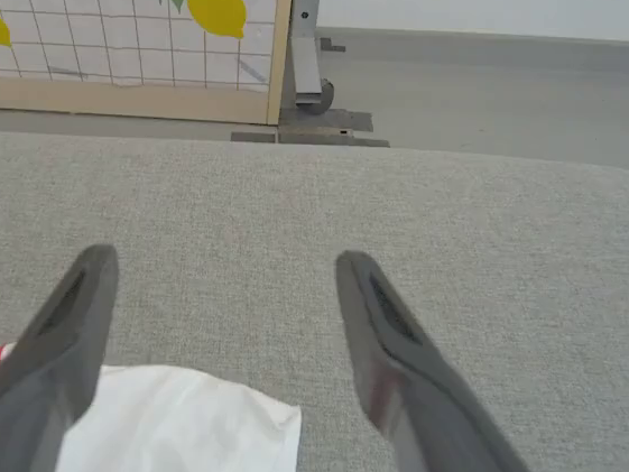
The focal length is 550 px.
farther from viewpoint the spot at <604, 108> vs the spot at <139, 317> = the spot at <604, 108>
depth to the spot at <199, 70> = 795 millimeters
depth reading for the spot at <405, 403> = 80 millimeters
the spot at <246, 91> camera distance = 831 millimeters
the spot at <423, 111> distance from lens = 961 millimeters
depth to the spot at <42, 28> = 723 millimeters
